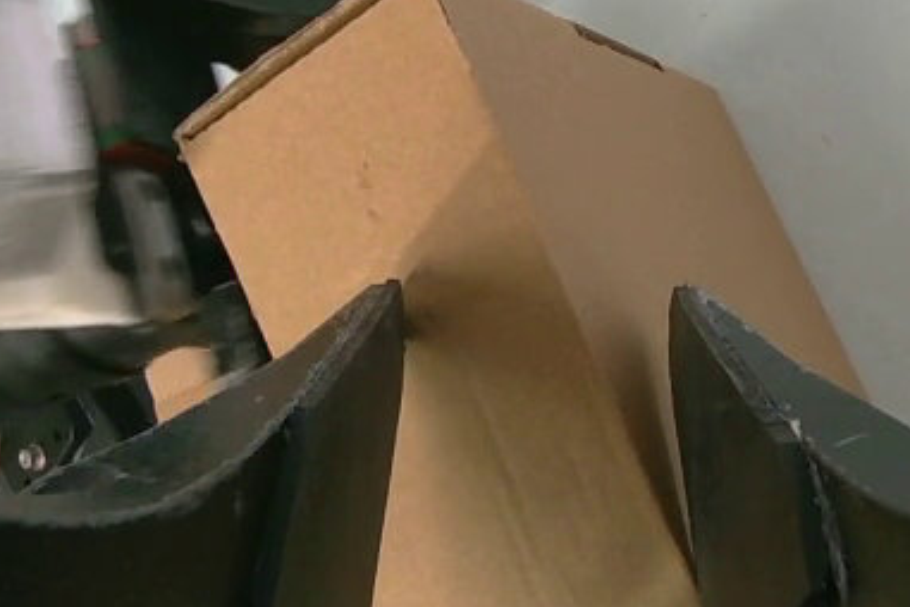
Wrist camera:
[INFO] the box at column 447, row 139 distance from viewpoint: 15.1 centimetres
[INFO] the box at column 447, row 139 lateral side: left
